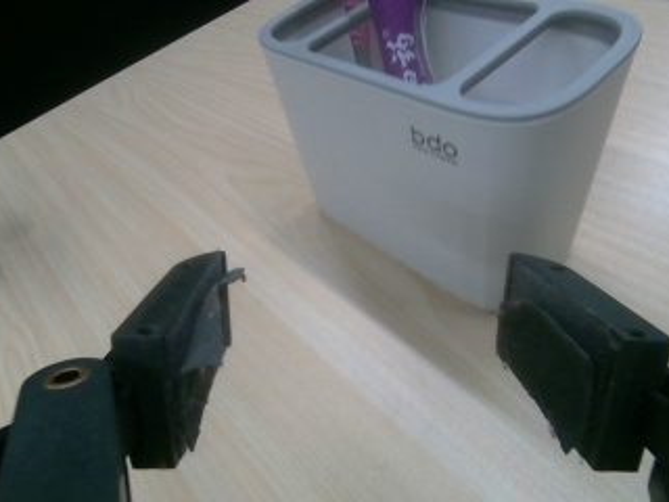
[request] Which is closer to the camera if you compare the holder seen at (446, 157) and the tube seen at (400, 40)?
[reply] the holder
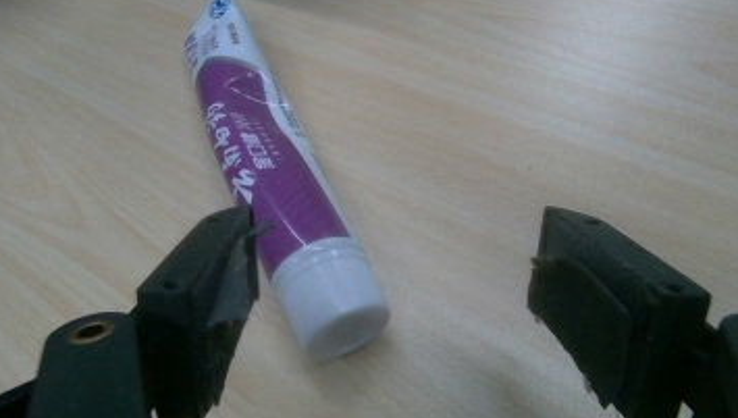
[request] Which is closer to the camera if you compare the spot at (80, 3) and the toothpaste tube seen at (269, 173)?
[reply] the toothpaste tube seen at (269, 173)
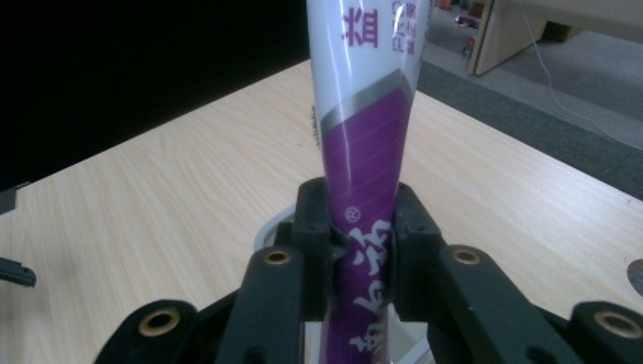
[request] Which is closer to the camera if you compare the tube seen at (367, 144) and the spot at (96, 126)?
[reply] the tube seen at (367, 144)
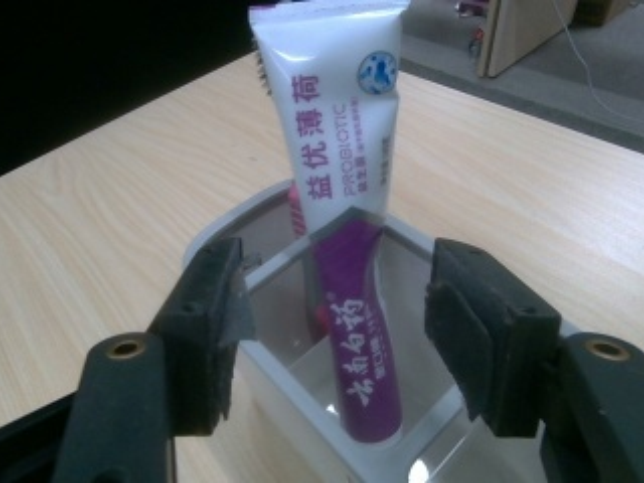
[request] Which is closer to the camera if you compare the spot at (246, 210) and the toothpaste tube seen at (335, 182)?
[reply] the toothpaste tube seen at (335, 182)
